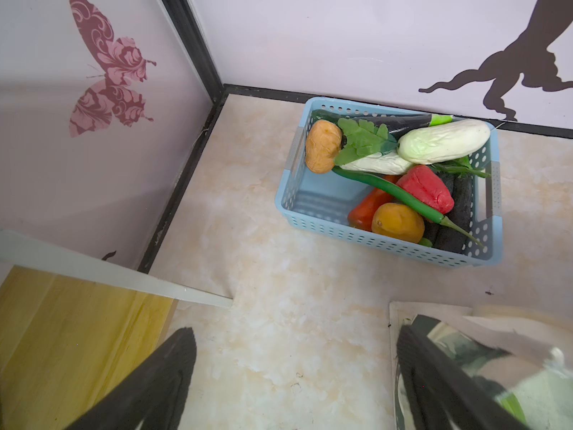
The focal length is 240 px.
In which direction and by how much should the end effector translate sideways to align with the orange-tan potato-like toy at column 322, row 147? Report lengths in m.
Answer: 0.051 meters right
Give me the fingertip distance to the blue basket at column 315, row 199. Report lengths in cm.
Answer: 34.6 centimeters
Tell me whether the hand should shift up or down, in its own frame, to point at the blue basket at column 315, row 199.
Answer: down
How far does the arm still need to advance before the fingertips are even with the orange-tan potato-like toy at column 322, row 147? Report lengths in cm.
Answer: 33.1 centimeters
